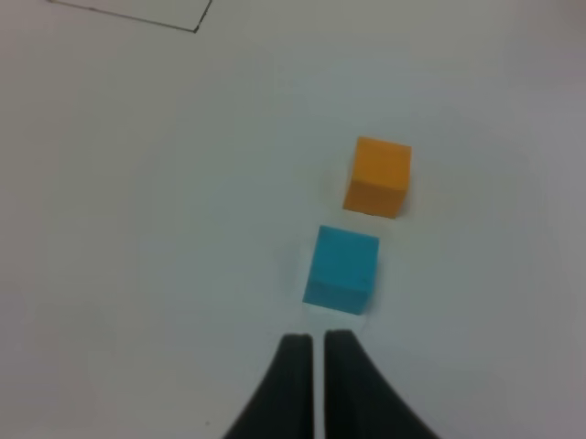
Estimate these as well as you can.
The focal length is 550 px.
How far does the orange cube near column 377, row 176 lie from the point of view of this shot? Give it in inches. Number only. 15.1
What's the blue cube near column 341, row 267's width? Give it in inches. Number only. 1.6
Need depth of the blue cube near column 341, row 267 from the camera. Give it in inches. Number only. 13.7
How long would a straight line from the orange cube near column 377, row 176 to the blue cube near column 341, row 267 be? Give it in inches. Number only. 3.0
